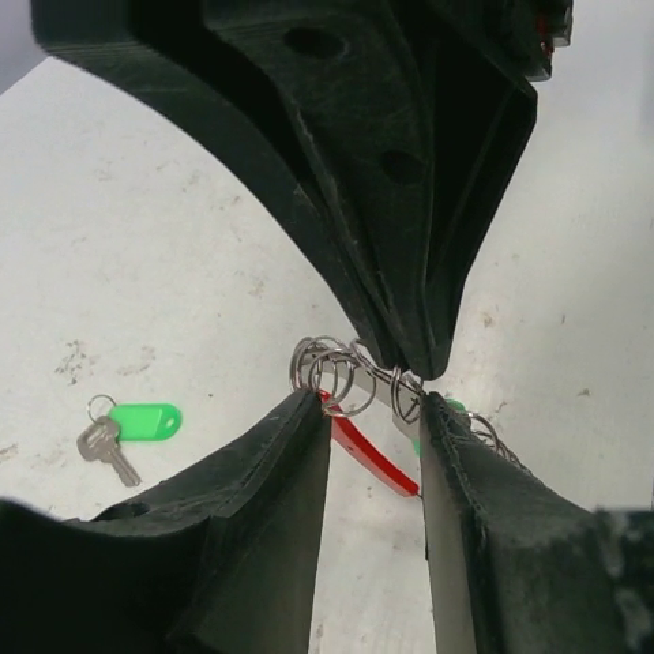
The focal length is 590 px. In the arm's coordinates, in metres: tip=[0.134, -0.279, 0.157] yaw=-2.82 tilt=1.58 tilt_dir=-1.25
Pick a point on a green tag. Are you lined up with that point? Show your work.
Green tag: pixel (149, 421)
Going straight down, the gripper lands at: (369, 401)
Offset right in the picture ≈ -0.156 m
Offset up in the picture ≈ 0.094 m, ignoring height (the point only appears below the landing spot because of the viewpoint)
Picture right, in the arm's axes = (cos(yaw), sin(yaw)) = (cos(-2.82), sin(-2.82)) = (-0.949, -0.316)
Picture up, in the arm's axes = (-sin(yaw), cos(yaw)) = (0.316, -0.949)
Move = offset right * picture right + offset up * picture up = -0.156 * (-0.949, -0.316) + 0.094 * (0.316, -0.949) = (0.178, -0.040) m
Target = tip + move = (0.134, -0.279) + (0.178, -0.040) = (0.312, -0.319) m
Distance to move = sqrt(0.178^2 + (-0.040)^2) = 0.182 m
Lined up (within 0.02 m)? 0.182 >= 0.02, so no
